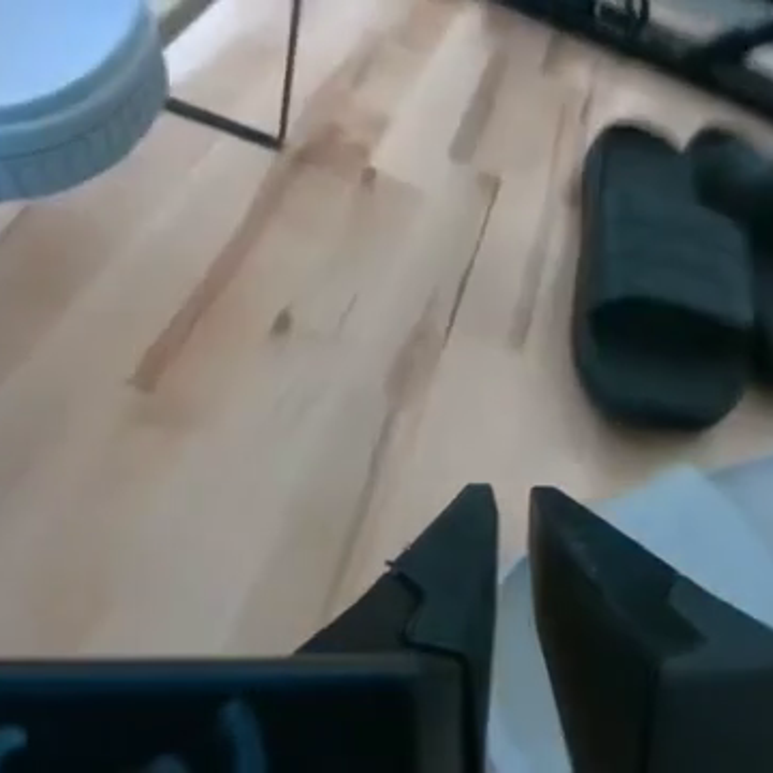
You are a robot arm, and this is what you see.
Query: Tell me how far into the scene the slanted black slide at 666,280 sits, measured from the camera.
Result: 39.9 centimeters.
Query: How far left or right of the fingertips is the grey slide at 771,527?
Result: Something like 15.0 centimeters to the right.
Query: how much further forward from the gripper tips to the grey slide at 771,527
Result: About 20.8 centimeters along the axis.
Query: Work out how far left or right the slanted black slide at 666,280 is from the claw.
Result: Estimate: 11.3 centimeters to the right.
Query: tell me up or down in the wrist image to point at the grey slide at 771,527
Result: Shift down.
